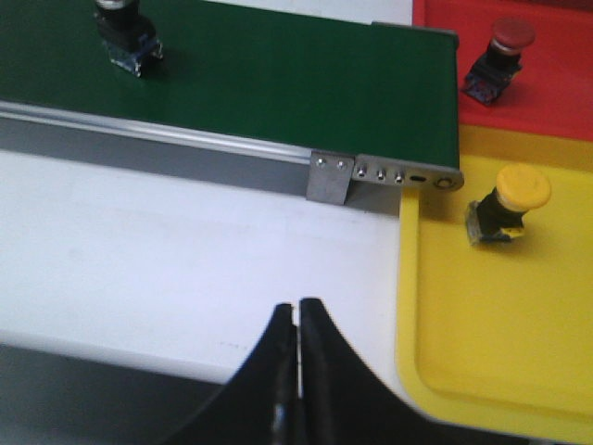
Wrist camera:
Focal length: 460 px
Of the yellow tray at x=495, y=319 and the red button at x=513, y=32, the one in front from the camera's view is the yellow tray.
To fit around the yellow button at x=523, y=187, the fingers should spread 3.6 cm.
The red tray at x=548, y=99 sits 46.2 cm from the camera.
